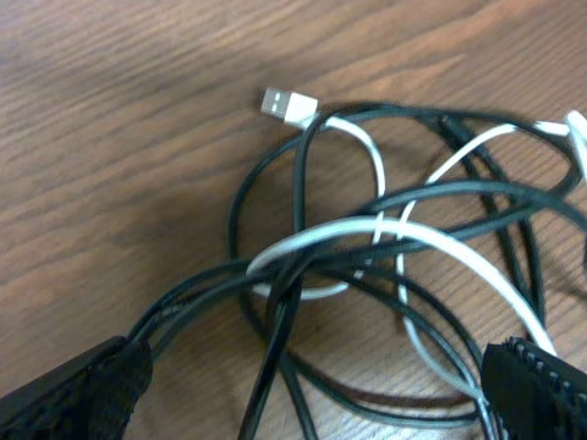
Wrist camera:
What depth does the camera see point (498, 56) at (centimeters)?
21.4 centimeters.

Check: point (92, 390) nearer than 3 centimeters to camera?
Nope.

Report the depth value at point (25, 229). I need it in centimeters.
19.8 centimeters.

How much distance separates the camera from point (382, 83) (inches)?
8.4 inches.

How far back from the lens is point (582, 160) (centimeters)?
19.4 centimeters.

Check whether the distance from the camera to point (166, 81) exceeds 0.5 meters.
Nope.

